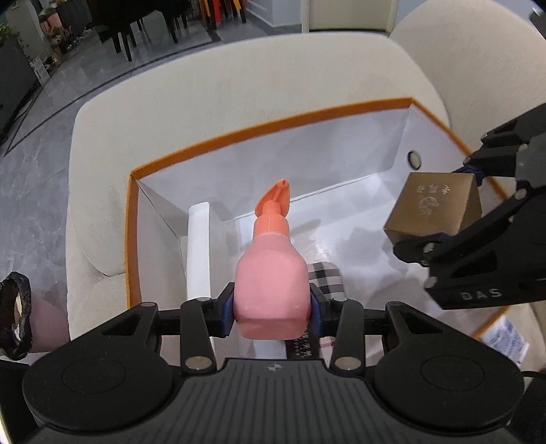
How much distance separates the camera from the open box at pixel (273,125)? Use cm. A rough figure will do.
=> Around 20 centimetres
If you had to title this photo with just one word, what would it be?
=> Grasping
Given the gold cube at pixel (435,208) and the point at pixel (199,253), return the one closer to the camera.
=> The gold cube
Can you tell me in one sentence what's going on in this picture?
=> A black gripper holds a pink bottle with an orange top over an open box with a white interior resting on a cream-coloured seat, while another black robotic hand at the right holds a small brown block-like object.
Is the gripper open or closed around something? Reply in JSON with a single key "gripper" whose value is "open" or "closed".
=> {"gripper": "closed"}
